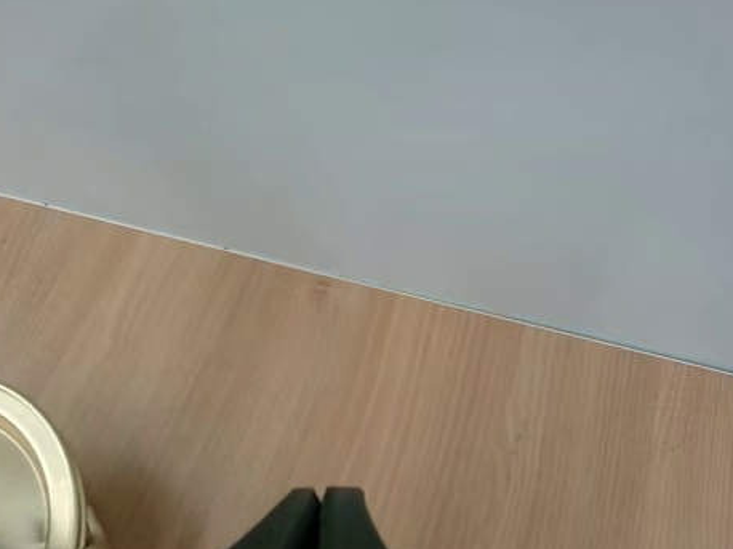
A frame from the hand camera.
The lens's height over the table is 33.5 centimetres.
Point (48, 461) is 7.4 centimetres above the table.
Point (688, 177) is 14.0 centimetres above the table.
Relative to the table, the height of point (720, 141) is 16.0 centimetres.
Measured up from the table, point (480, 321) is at 0.0 centimetres.
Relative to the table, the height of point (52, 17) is 16.3 centimetres.
